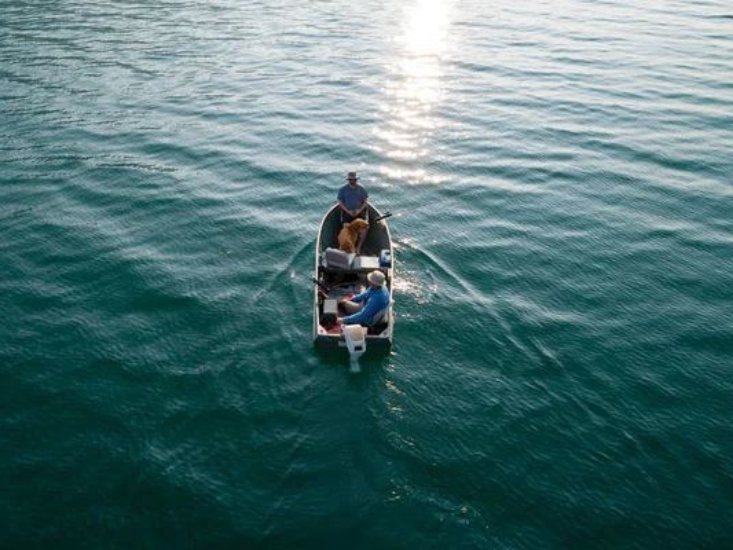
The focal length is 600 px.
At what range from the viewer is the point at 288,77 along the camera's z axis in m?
49.9

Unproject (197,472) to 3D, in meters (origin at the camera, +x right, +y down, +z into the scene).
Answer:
(-4.23, 4.93, 14.92)

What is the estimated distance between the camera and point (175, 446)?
616 inches

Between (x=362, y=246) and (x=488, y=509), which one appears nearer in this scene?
(x=488, y=509)

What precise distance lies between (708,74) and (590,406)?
44.7 metres

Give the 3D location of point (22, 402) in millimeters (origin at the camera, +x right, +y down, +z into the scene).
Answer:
(-9770, 3615, 16964)

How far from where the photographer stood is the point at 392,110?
42904 millimetres

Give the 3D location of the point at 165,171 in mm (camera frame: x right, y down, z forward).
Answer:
(-10733, -5549, 31903)

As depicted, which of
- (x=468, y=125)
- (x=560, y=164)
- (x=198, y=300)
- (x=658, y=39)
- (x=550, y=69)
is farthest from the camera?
(x=658, y=39)

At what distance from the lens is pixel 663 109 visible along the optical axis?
42.2m

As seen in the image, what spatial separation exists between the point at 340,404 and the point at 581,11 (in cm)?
7656

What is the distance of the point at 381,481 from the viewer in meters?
14.7

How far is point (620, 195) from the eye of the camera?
100.0ft

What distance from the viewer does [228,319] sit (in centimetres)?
2047

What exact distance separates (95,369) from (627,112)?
38.4 meters

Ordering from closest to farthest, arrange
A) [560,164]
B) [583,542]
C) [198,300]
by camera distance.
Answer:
[583,542] → [198,300] → [560,164]

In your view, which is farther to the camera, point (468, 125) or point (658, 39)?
point (658, 39)

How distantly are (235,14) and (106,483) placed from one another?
231 ft

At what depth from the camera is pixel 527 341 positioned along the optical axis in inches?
781

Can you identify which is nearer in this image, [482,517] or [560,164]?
[482,517]

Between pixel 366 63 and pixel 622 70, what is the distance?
73.6ft

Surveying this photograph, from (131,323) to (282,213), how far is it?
32.5 ft

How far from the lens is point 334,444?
51.3 feet
